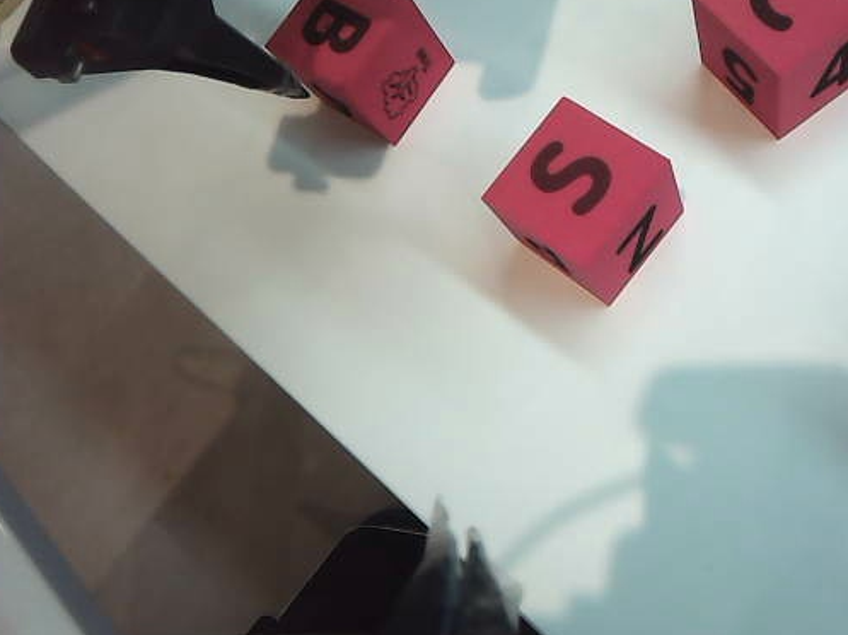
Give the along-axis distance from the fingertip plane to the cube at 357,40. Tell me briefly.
Estimated 0.267 meters.
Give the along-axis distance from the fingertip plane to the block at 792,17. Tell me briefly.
Estimated 0.219 meters.
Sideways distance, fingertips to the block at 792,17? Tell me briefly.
0.097 meters to the right, approximately.
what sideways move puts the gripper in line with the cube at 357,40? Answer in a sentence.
My estimate is 0.071 meters to the left.
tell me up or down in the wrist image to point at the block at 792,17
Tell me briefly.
Should be up.
